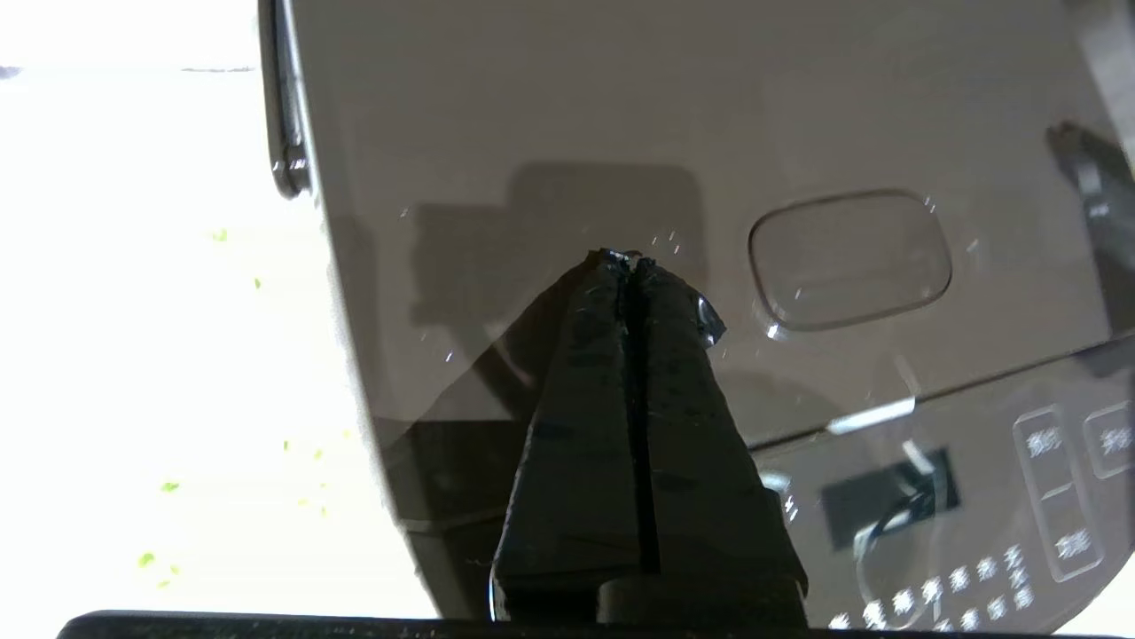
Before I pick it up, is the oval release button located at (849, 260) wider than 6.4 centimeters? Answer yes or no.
no
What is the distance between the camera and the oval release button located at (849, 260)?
around 171 millimeters
